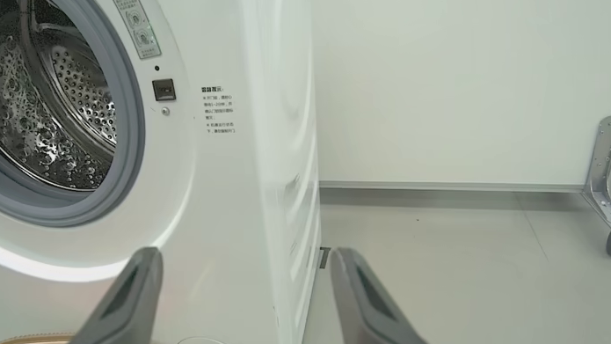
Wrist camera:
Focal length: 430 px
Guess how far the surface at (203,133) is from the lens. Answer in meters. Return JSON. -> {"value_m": 0.431}
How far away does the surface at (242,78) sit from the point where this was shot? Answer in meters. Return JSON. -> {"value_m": 0.411}
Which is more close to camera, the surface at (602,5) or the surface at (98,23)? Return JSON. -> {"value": "surface at (98,23)"}
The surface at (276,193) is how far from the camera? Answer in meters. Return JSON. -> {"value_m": 0.516}
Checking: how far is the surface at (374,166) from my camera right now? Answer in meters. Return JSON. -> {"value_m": 1.099}
